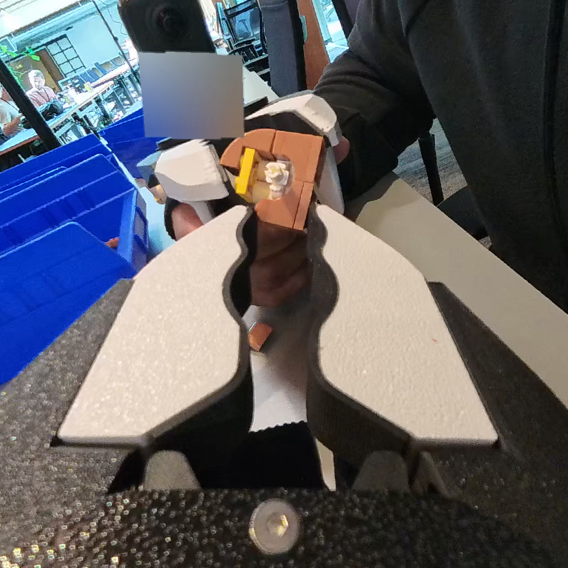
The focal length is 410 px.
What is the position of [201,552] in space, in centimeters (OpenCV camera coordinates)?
(-1.0, 3.0, 5.0)

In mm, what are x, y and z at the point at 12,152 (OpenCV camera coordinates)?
(-2677, -1312, 3925)

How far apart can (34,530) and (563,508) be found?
6.8cm

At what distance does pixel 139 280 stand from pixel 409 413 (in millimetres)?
62

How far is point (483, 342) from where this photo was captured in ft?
0.264

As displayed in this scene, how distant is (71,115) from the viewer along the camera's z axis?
4235mm

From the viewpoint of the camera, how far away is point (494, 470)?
0.062 m

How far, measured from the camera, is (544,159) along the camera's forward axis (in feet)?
0.706

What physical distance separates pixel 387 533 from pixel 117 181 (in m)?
0.498

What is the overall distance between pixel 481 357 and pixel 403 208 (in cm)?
27.8

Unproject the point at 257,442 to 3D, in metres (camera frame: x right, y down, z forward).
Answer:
(-0.014, 0.078, 0.217)

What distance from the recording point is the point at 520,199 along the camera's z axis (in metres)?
0.254

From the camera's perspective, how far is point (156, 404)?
69mm

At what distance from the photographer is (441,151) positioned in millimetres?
1979

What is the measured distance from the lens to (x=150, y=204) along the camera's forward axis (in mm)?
576

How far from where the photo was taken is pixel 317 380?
73mm

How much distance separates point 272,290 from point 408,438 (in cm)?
20.4

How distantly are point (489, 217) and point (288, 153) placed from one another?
0.219 m
